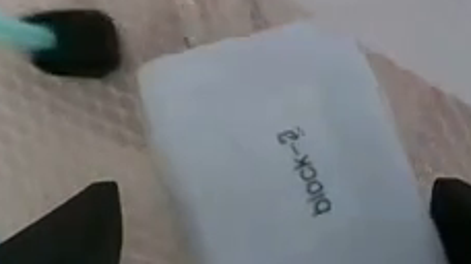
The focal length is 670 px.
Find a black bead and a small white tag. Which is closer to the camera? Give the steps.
Black bead: at (75, 40), depth ≈ 12.1 cm
Small white tag: at (300, 188), depth ≈ 10.0 cm
Compare the depths: 10.0 < 12.1
Closer: small white tag
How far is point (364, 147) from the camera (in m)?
0.102
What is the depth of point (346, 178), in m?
0.101
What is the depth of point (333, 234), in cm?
9.8
